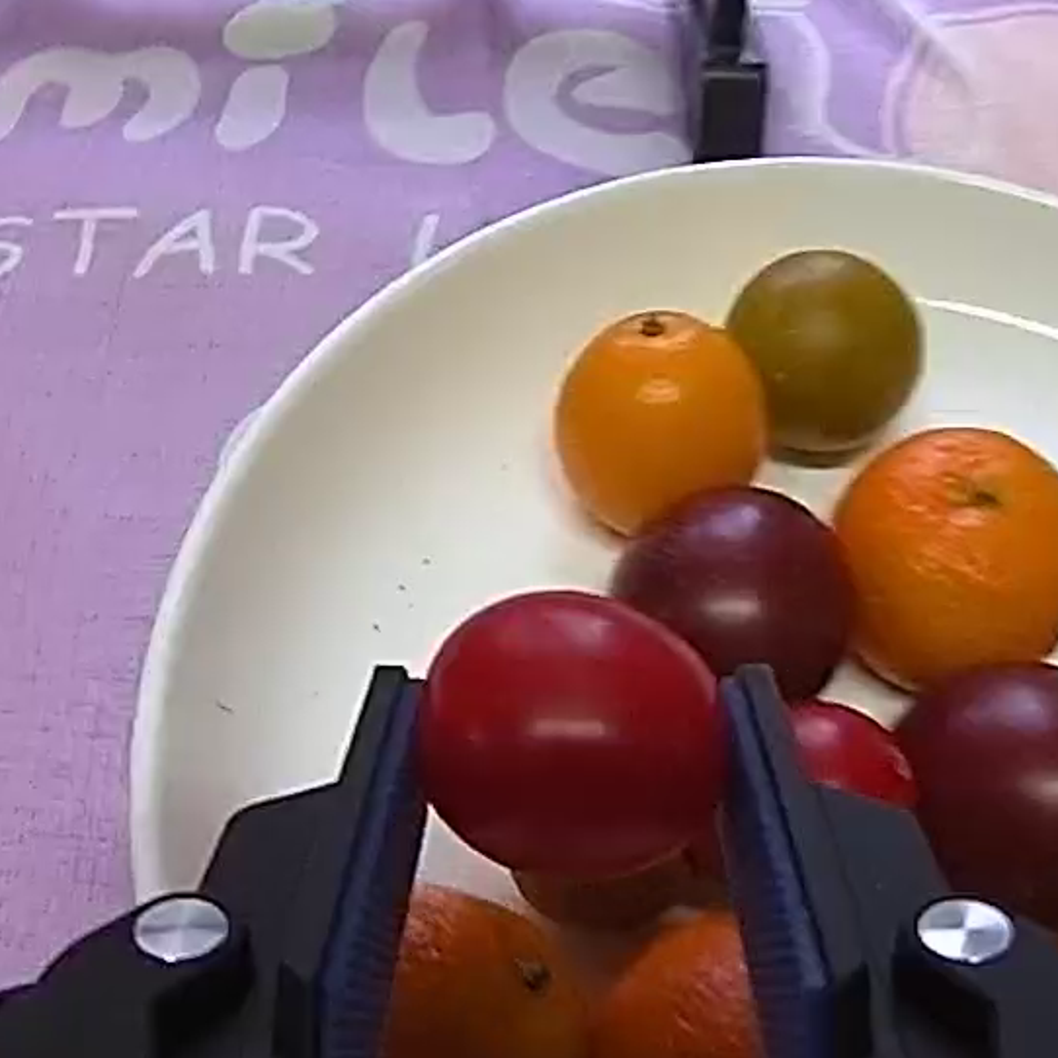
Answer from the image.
> Pulled directly away from the camera, would the small orange fruit at (664, 406) lead the way ahead of the red cherry tomato at (567, 725)?
Options: no | yes
yes
> Suppose one were moved onto the camera's line of sight to the other, both keeping their distances. Which of the red cherry tomato at (567, 725) or the small orange fruit at (664, 406) would do the blocking?
Options: the small orange fruit | the red cherry tomato
the red cherry tomato
